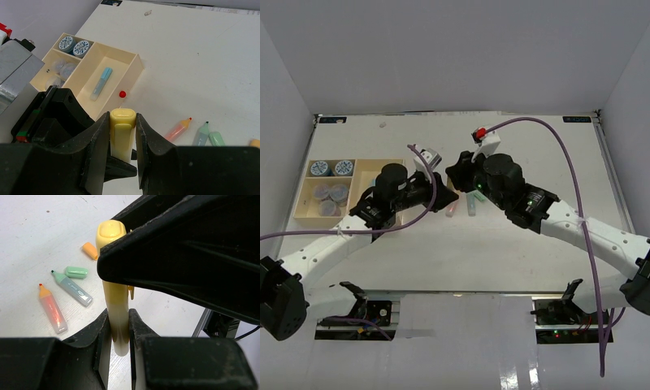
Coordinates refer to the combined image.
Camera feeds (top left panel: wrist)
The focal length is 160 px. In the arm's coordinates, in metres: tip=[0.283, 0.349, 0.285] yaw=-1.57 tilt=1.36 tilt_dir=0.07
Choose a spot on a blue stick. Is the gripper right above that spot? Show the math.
Blue stick: at (101, 83)
Spot straight below the gripper: (123, 117)
Error right in the image: about -0.174 m
Error up in the image: about 0.218 m
Image right, in the arm's axes = (cos(yaw), sin(yaw)) = (cos(-1.57), sin(-1.57)) = (0.001, -1.000)
Image up, in the arm's axes = (-sin(yaw), cos(yaw)) = (1.000, 0.001)
Move = error right * image right + error up * image up = -0.174 * (0.001, -1.000) + 0.218 * (1.000, 0.001) = (0.218, 0.174) m
Target = tip + move = (0.283, 0.349) + (0.218, 0.174) = (0.501, 0.523) m
Distance to move = sqrt(0.218^2 + 0.174^2) = 0.279 m
Lined up (within 0.02 m)? 0.279 >= 0.02, so no
